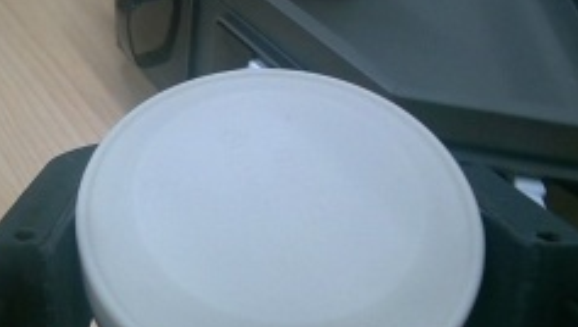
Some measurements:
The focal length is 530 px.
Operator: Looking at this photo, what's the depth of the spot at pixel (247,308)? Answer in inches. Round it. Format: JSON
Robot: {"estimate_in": 3}
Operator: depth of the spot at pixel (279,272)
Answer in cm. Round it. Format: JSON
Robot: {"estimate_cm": 7}
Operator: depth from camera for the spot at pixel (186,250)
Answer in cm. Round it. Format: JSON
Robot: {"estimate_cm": 7}
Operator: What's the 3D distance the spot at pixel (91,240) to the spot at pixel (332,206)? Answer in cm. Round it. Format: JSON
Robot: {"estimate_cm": 4}
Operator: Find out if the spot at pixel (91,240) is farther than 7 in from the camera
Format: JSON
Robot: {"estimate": false}
